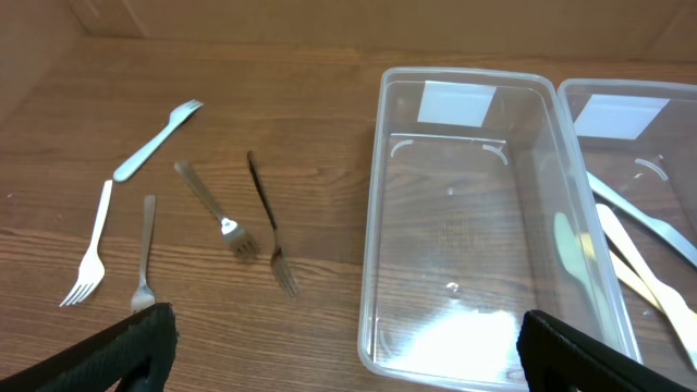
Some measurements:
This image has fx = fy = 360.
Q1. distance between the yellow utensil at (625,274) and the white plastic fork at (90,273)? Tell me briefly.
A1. Looks like 56 centimetres.

